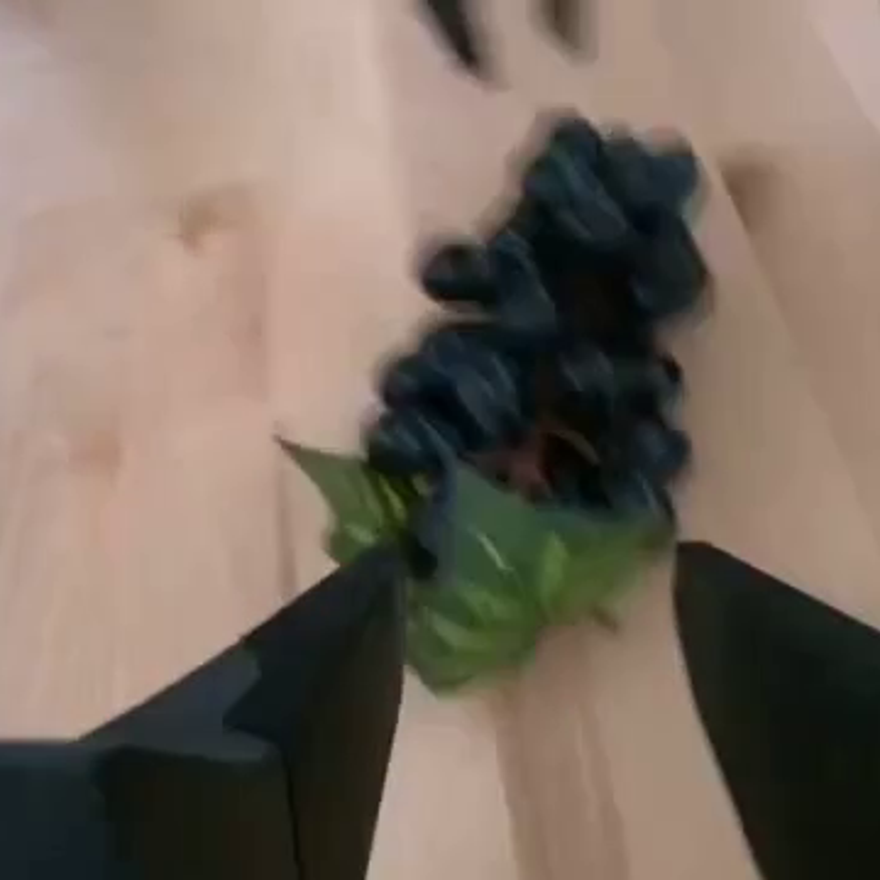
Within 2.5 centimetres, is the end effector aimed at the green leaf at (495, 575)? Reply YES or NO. YES
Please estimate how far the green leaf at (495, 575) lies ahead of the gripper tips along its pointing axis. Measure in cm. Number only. 2.5
